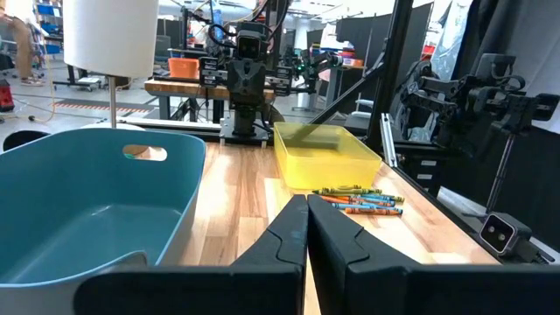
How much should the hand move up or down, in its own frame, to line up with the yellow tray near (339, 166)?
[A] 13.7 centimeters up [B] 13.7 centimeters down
B
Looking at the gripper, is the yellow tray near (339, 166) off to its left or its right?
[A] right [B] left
A
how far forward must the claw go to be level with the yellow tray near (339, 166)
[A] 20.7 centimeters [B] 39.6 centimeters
B
